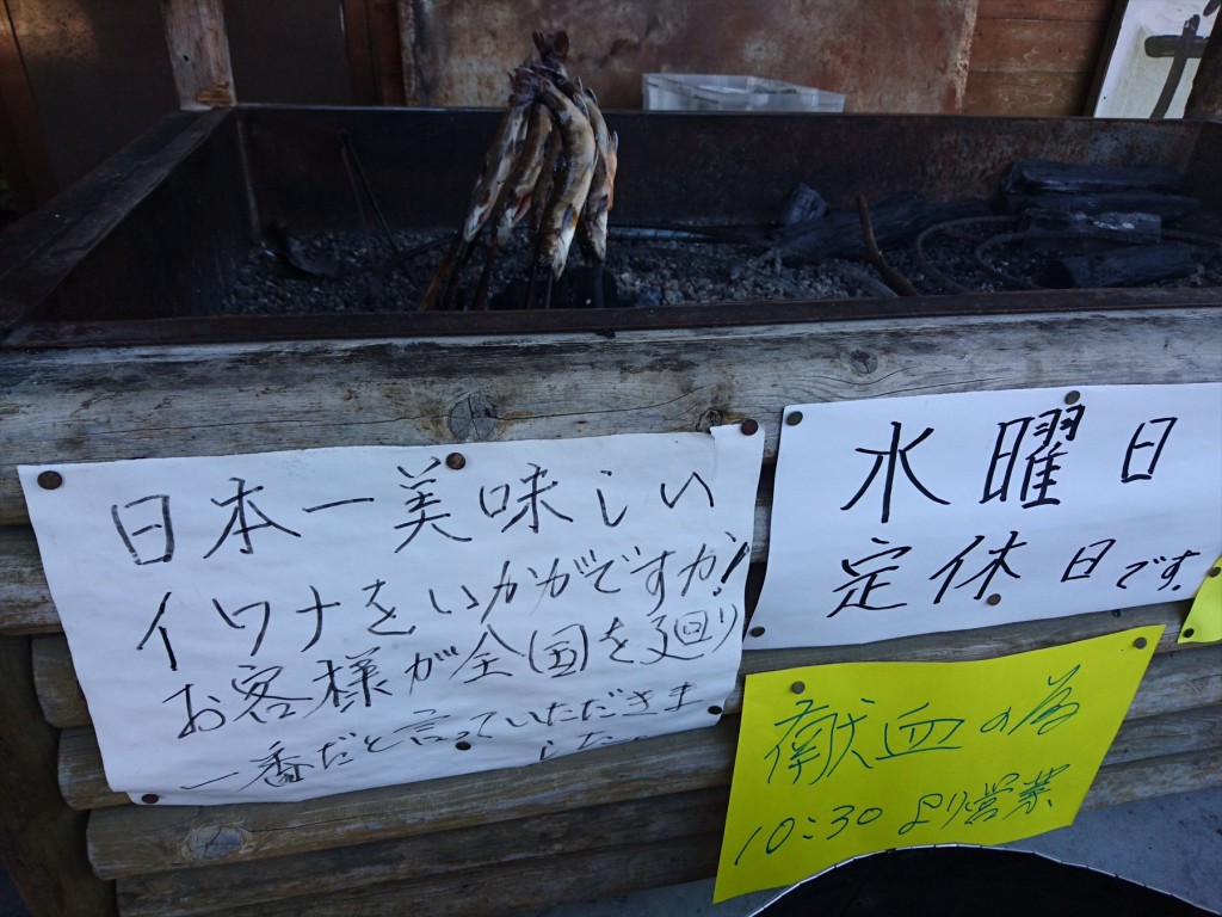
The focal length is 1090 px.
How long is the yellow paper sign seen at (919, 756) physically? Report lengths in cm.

About 34.2 centimetres.

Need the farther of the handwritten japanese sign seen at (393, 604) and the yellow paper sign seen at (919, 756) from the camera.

The yellow paper sign is the more distant one.

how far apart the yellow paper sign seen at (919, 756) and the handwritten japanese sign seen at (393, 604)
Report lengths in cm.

My estimate is 44.9 centimetres.

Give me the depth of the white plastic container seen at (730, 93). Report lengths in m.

I'd say 1.486 metres.

